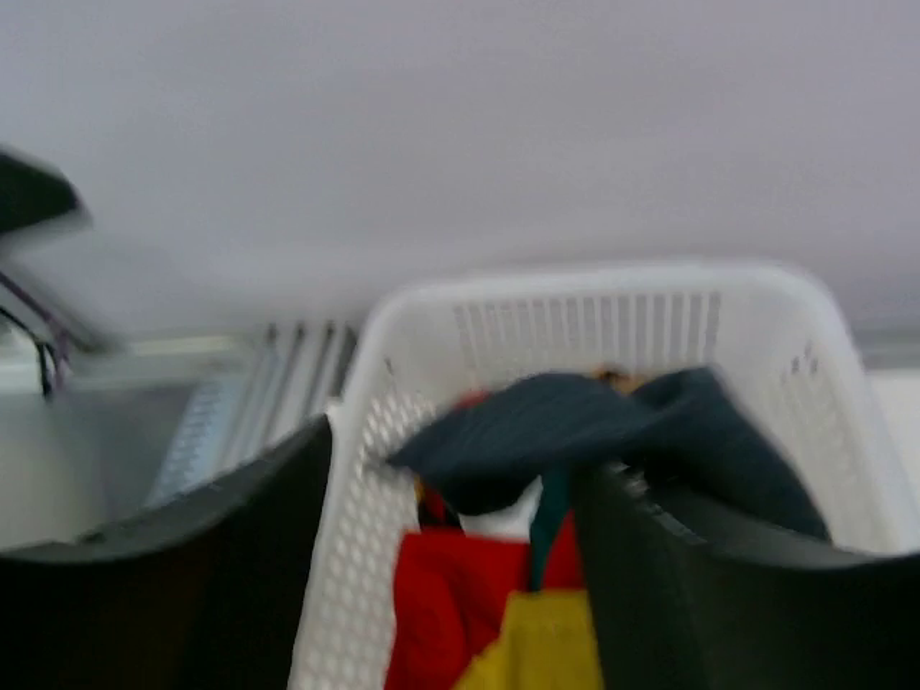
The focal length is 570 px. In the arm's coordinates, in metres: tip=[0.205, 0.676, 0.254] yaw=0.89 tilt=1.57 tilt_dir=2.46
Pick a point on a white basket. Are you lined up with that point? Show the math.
White basket: pixel (765, 324)
Where the gripper would land if lowered vertically: (510, 593)
Offset right in the image ≈ 0.156 m
Offset up in the image ≈ 0.136 m
Image right, in the arm's axes = (cos(yaw), sin(yaw)) = (cos(0.89), sin(0.89)) = (0.629, 0.777)
Image up, in the arm's axes = (-sin(yaw), cos(yaw)) = (-0.777, 0.629)
Move = offset right × image right + offset up × image up = 0.156 × (0.629, 0.777) + 0.136 × (-0.777, 0.629) = (-0.008, 0.207) m
Target = tip + move = (0.205, 0.676) + (-0.008, 0.207) = (0.197, 0.883) m
Distance to move = √((-0.008)² + 0.207²) = 0.207 m
Lined up (within 0.02 m)? 0.207 ≥ 0.02, so no
